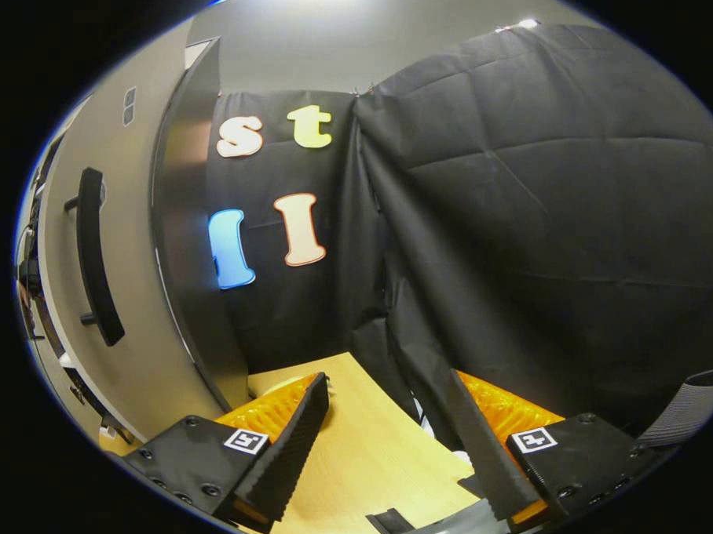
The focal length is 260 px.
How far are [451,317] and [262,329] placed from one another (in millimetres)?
668

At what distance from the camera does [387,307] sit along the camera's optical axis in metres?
1.02

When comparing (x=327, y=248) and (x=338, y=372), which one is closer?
(x=338, y=372)

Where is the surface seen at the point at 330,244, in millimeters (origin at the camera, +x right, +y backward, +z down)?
(-107, -1000, -103)

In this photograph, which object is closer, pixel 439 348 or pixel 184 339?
pixel 184 339

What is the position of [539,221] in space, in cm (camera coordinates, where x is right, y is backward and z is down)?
(40.6, -44.7, -12.2)

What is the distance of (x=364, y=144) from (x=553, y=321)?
1.03 meters

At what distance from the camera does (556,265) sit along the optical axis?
1.428 feet

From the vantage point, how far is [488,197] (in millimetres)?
543

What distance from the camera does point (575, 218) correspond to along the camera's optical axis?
0.37 meters

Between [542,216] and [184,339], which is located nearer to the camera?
[184,339]

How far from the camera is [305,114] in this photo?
906mm

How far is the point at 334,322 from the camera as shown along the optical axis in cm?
101.3

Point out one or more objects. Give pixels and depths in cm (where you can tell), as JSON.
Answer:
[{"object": "black handle", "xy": [92, 267]}, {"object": "black cloth wall", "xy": [552, 243], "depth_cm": 43.2}, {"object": "wooden floor", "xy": [363, 455], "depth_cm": 39.6}]

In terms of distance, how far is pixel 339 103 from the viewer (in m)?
0.97

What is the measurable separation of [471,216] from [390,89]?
2.414 ft

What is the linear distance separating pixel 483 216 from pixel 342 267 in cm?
61.1

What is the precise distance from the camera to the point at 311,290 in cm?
96.2
